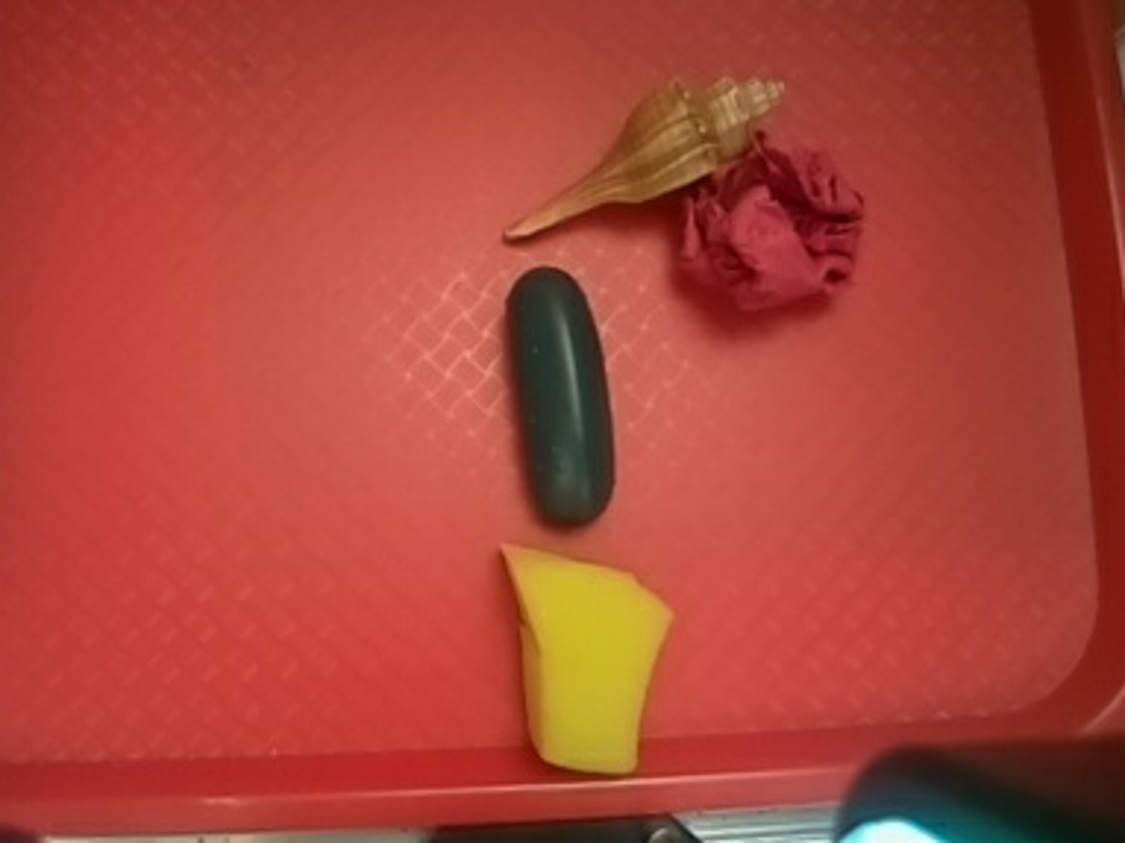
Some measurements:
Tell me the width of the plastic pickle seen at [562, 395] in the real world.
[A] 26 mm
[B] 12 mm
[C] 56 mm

[A] 26 mm

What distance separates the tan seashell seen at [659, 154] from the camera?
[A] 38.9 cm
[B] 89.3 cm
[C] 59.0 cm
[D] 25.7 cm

[D] 25.7 cm

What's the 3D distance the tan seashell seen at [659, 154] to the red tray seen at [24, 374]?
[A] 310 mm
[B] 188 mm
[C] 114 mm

[B] 188 mm

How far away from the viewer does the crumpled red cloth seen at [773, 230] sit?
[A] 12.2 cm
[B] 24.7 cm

[B] 24.7 cm

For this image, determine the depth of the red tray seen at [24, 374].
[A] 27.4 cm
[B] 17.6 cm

[A] 27.4 cm

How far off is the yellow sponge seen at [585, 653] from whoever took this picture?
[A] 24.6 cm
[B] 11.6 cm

[A] 24.6 cm

